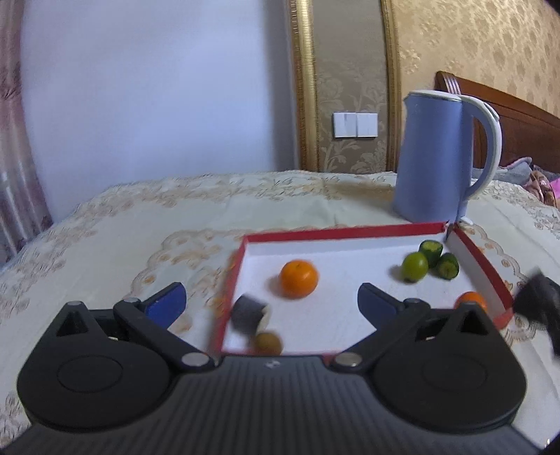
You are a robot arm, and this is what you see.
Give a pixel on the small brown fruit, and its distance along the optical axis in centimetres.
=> column 268, row 343, 20.9 centimetres
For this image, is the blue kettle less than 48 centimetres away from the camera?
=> yes
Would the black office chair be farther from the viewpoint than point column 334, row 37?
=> not in frame
